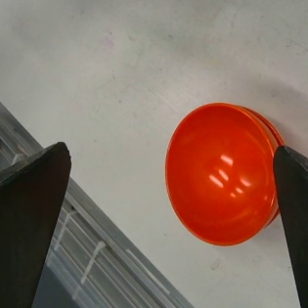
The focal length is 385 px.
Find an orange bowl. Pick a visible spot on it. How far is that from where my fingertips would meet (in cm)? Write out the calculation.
Where the fingertips would meet: at (170, 154), depth ≈ 14.9 cm
Orange bowl: at (221, 170), depth ≈ 33.0 cm
Forward = object depth - fingertip depth = 33.0 - 14.9 = 18.1 cm
Right of the fingertips ≈ 3.6 cm
Down from the fingertips ≈ 3.4 cm
Total distance = √(forward² + right² + down²) = √(18.1² + 3.6² + 3.4²) = 18.8 cm
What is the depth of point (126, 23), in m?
0.475
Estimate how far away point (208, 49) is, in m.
0.407
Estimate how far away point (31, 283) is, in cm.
11.5
